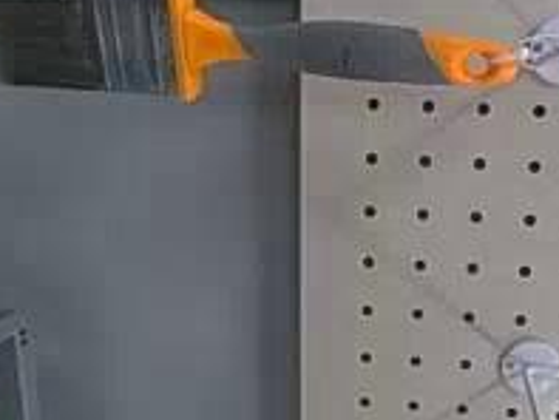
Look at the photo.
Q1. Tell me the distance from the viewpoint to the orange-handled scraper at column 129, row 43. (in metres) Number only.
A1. 0.278

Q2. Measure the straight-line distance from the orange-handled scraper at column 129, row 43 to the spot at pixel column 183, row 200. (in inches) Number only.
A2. 5.2

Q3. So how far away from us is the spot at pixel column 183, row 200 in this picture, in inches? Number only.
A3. 15.5

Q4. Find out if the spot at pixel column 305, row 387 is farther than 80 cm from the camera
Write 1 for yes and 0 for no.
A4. 0

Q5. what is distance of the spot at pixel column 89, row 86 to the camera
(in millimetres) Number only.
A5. 291

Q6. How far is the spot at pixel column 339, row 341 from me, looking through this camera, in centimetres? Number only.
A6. 35.6

